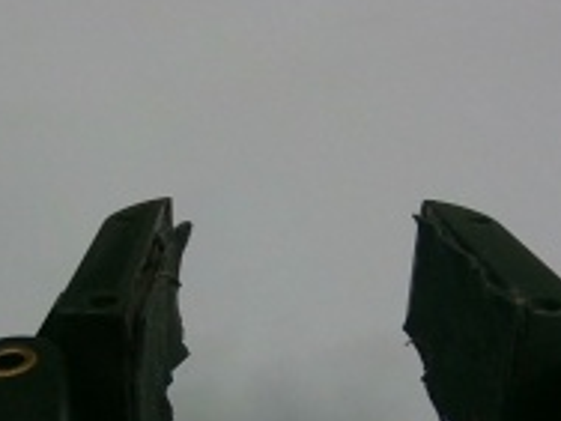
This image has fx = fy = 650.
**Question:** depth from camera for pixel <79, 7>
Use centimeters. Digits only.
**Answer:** 31.8

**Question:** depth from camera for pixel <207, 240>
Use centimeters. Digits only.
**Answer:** 21.5

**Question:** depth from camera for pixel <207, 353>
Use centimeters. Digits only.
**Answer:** 18.4

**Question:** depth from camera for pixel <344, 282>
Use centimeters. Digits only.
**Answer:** 20.8

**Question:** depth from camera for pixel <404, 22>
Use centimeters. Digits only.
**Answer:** 33.5

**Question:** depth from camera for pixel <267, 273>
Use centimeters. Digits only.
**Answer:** 20.7

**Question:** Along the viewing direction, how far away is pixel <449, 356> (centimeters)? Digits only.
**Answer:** 9.4

